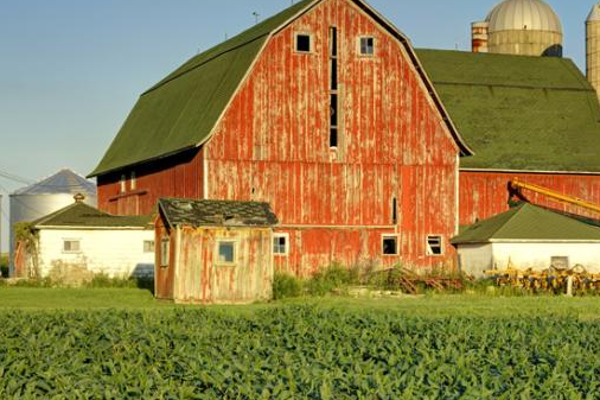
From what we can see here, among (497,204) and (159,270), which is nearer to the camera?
(159,270)

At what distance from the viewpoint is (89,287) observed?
4041 centimetres

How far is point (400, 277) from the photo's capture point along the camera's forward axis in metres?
38.5

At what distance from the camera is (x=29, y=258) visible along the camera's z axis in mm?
44677

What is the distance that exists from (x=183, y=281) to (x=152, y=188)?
12071mm

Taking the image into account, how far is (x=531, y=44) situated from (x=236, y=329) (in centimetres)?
4426

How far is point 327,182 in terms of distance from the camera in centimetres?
4031

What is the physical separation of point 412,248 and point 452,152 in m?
3.78

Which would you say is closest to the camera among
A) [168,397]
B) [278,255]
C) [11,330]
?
[168,397]

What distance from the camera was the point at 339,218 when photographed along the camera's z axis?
1589 inches

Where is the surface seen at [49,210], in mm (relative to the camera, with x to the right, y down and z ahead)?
(-13572, 601, 64274)

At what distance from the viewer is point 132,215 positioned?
149 feet

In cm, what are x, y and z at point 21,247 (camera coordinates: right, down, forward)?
(-1146, 198, 4894)

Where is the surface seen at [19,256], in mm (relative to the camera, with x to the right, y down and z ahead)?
(-11783, 2413, 49877)

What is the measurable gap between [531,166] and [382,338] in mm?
31522

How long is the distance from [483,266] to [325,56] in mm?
9009

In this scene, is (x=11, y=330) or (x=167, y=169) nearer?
(x=11, y=330)

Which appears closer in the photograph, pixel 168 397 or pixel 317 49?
pixel 168 397

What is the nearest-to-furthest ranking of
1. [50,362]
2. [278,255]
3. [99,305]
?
[50,362], [99,305], [278,255]

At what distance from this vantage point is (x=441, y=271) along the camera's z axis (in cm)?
3989

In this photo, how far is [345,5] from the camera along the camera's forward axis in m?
40.4

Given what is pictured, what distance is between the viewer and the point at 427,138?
41.4 meters

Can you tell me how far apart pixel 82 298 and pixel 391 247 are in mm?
11726
